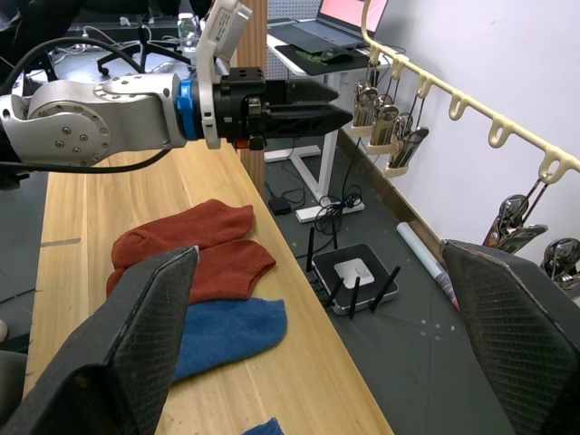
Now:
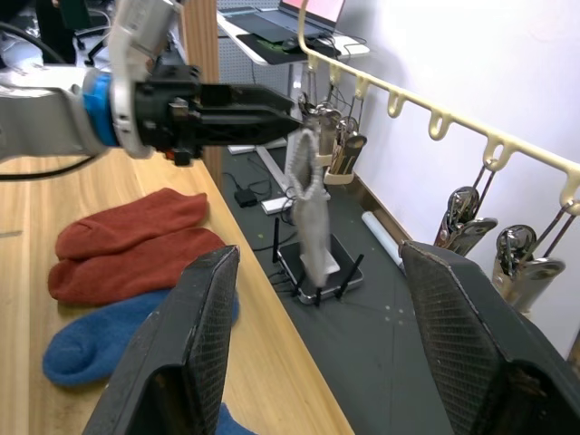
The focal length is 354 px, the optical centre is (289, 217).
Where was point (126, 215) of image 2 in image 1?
[176, 225]
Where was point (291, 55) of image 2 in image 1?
[329, 66]
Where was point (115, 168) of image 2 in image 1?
[164, 178]
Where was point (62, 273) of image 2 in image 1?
[116, 280]
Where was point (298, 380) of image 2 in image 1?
[347, 398]
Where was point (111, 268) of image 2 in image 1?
hidden
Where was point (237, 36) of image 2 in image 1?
[276, 47]
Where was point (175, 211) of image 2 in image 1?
[222, 223]
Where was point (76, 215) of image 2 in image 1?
[129, 224]
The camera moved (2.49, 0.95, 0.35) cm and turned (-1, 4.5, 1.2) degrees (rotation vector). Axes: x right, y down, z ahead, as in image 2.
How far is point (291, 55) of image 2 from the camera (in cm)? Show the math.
Match in image 1: (329, 66)
Lens distortion: small
With the camera's turn undone = (329, 66) rotated by (1, -4.5, -1.2) degrees = (298, 59)
Shift in x = 298 - 291 = 7 px, too small to triangulate
Estimated depth: about 108.2 cm
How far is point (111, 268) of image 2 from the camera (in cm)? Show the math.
Match in image 1: hidden, so can't triangulate
Estimated depth: about 40.0 cm
